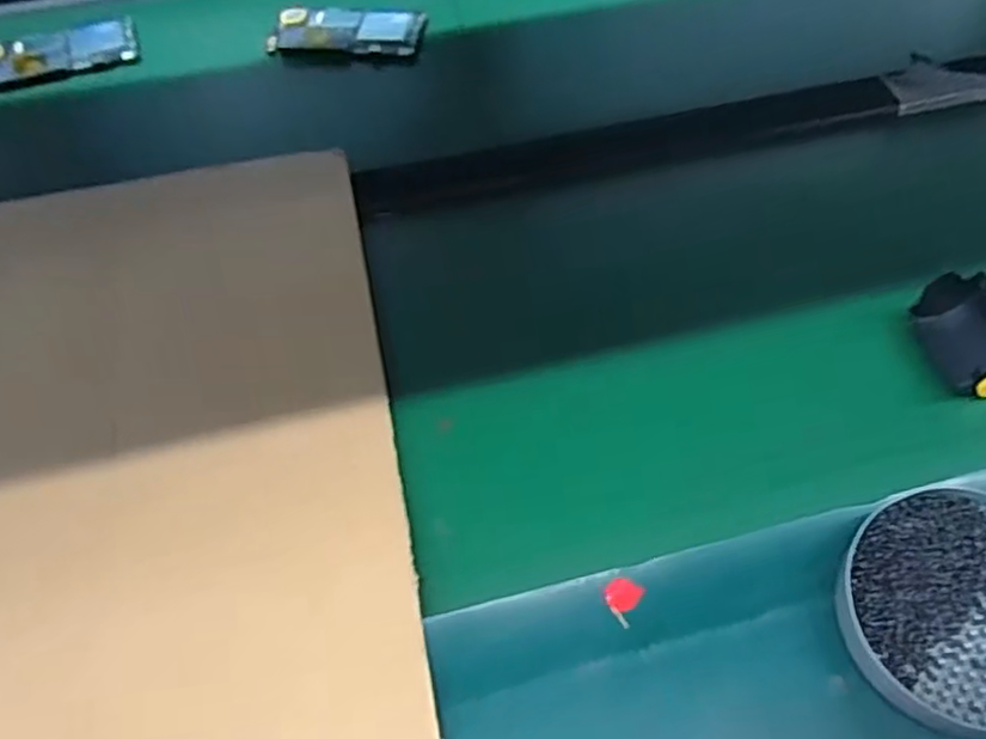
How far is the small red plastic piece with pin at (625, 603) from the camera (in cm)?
37.1
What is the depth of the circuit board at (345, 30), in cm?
63.6
